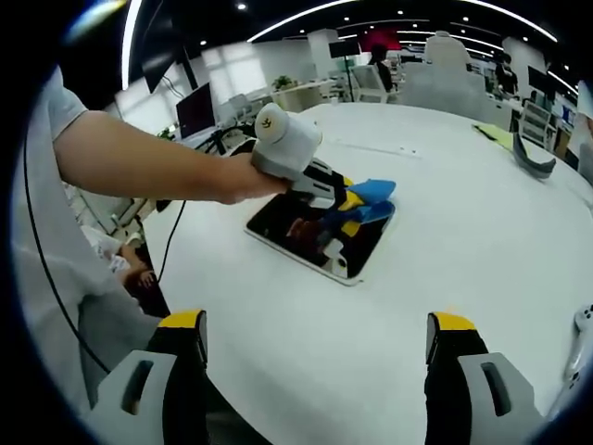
Estimate depth: the blue cloth at (375, 190).
Answer:
Depth: 28.4 centimeters.
What's the z-distance of pixel (257, 199) from the camera?
Answer:
Depth: 41.5 centimeters.
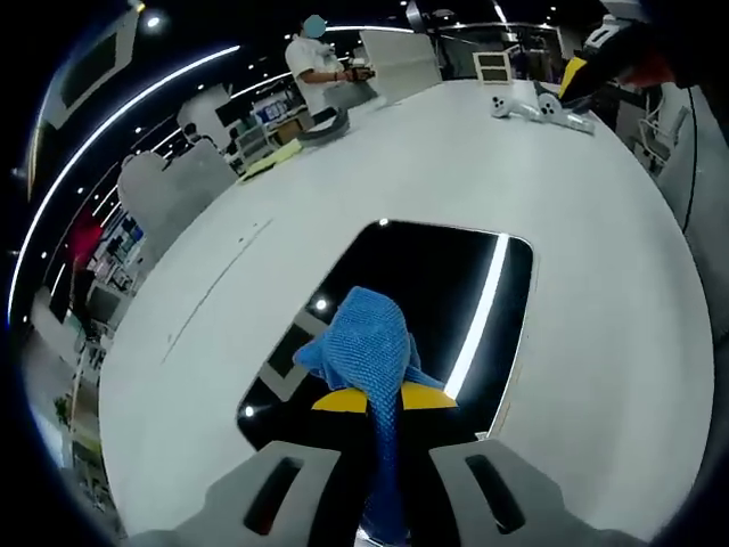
Estimate depth: the bunched blue cleaning cloth at (370, 353).
Answer:
Depth: 10.8 centimeters.
What's the z-distance of pixel (303, 116) from the camera?
Answer:
Depth: 357.8 centimeters.
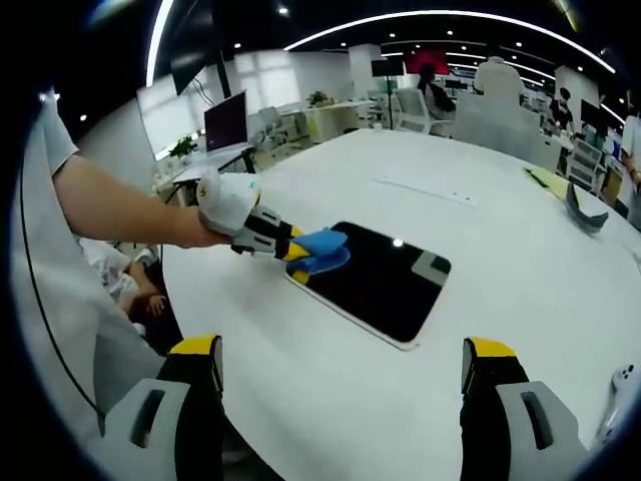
Estimate depth: pixel (307, 195).
Answer:
Depth: 54.0 centimeters.
What's the z-distance of the blue cloth at (323, 248) from the camera?
Answer:
Depth: 32.9 centimeters.
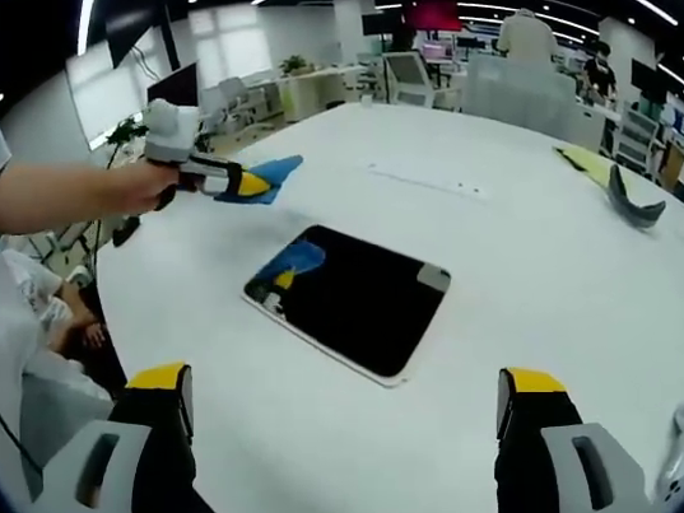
Estimate depth: the white worktop at (445, 448).
Answer:
Depth: 17.4 centimeters.
What's the z-distance of pixel (302, 82) from the camera?
Answer:
Depth: 366.1 centimeters.
